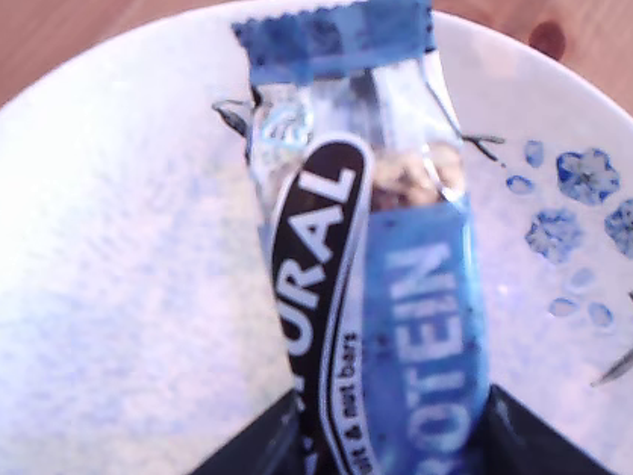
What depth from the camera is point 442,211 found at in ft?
0.36

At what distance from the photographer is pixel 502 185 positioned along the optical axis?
176mm

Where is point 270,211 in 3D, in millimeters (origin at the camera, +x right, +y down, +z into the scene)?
(-8, -5, 119)

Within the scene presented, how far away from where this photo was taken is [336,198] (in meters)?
0.11

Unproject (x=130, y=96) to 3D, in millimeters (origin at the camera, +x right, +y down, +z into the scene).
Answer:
(-41, -32, 160)

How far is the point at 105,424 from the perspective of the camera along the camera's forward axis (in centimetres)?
16.4

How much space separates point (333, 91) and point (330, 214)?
0.068ft

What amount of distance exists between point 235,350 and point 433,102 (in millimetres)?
85

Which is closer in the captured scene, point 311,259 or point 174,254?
point 311,259

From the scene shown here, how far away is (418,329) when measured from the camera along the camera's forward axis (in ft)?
0.37

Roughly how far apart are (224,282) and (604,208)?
0.316ft

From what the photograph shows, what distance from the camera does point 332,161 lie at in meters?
0.11

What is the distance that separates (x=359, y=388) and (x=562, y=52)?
136 millimetres

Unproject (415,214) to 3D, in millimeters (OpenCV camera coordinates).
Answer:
(16, -4, 111)

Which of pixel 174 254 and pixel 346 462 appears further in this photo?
pixel 174 254

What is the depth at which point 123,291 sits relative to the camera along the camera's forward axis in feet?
0.56

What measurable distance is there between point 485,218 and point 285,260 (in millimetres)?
79

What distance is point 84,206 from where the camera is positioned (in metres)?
0.17

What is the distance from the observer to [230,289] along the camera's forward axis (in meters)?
0.17

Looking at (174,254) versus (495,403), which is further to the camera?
(174,254)
